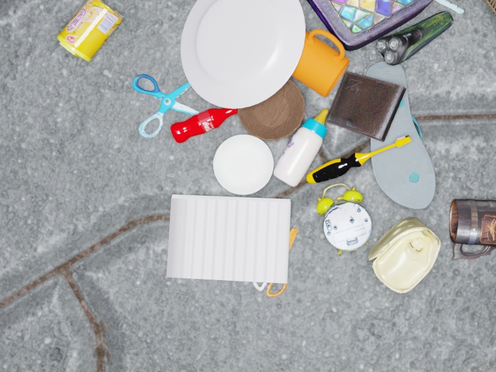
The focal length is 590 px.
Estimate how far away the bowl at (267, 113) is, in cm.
102.7
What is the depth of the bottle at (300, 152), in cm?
101.2
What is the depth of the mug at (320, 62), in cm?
99.5
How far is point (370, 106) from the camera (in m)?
0.987
